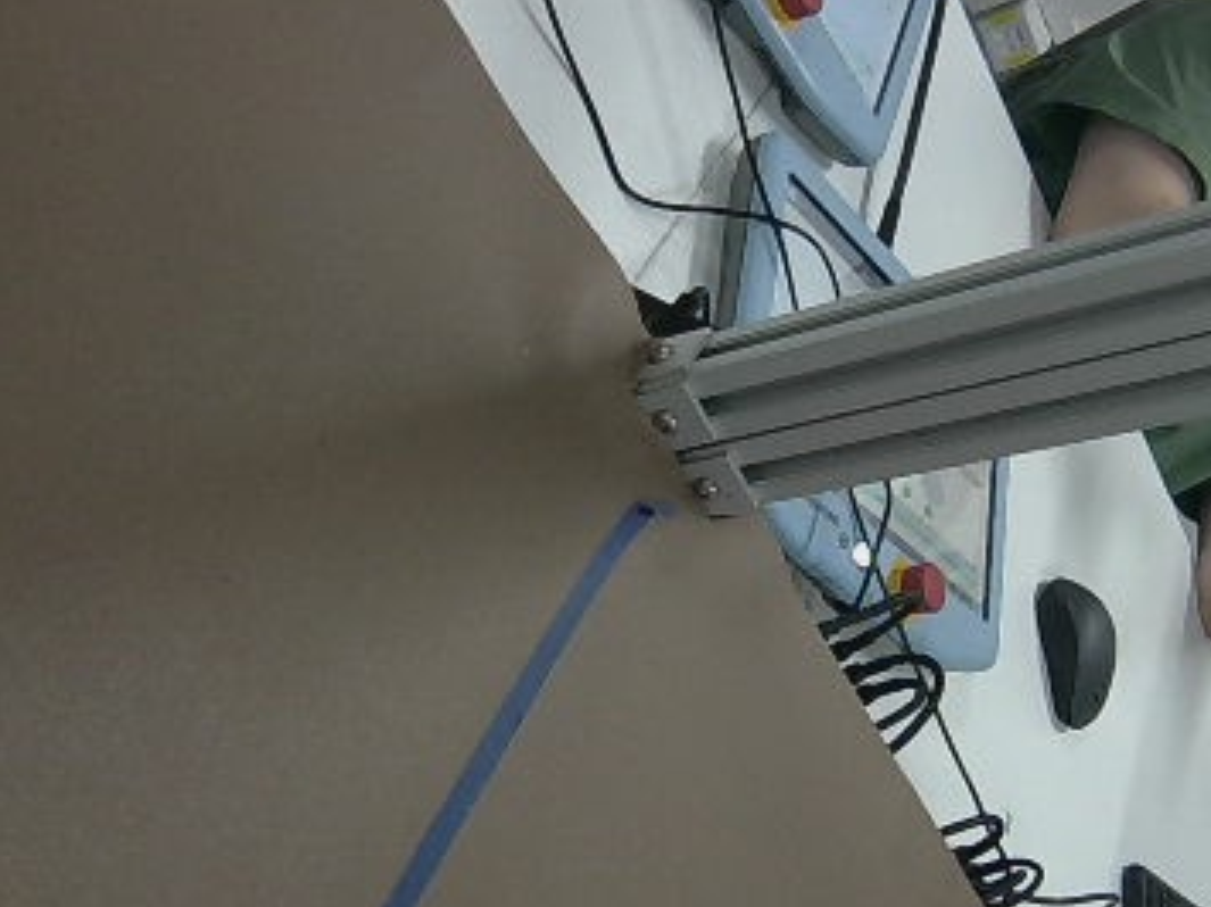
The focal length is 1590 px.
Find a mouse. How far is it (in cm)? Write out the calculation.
Pixel: (1076, 632)
Edge pixels: (1067, 582), (1091, 717)
Span in the image = sqrt((1091 - 1067)^2 + (717 - 582)^2) = 137 px
Actual span: about 9.9 cm
Distance = focal length * actual span / span in the image = 1590 * 9.9 / 137 = 114.9 cm
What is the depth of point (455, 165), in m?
0.517
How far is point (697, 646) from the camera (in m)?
0.591
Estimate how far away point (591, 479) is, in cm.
55.1
